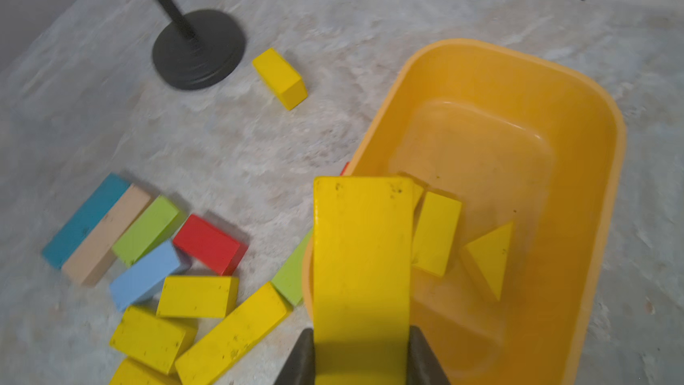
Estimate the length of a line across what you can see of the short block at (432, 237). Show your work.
Real span ~ 6.1 cm
Edge pixels: (424, 271), (444, 195)
Span in pixels = sqrt((444 - 424)**2 + (271 - 195)**2) = 79 px
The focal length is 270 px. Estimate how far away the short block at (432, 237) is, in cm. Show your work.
Distance from the camera = focal length * real span / span in pixels = 270 * 6.1 / 79 = 20.8 cm
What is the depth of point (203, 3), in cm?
39.4
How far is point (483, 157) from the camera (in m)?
0.257
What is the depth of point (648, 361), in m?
0.195
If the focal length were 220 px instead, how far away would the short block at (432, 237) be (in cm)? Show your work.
Distance from the camera = focal length * real span / span in pixels = 220 * 6.1 / 79 = 17.0 cm
